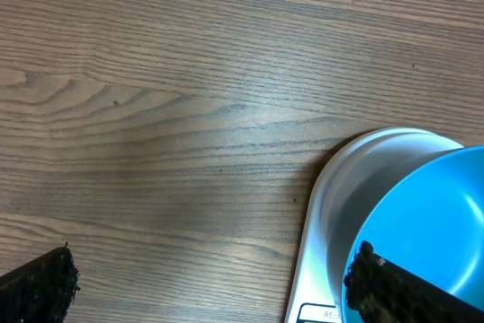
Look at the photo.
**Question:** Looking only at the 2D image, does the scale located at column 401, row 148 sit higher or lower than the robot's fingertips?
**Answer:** Higher

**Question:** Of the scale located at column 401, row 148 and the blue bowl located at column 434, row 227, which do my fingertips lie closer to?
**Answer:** The scale

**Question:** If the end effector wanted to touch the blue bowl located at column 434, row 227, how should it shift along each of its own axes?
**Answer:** Right 17.2 cm, then down 7.6 cm, then forward 11.3 cm

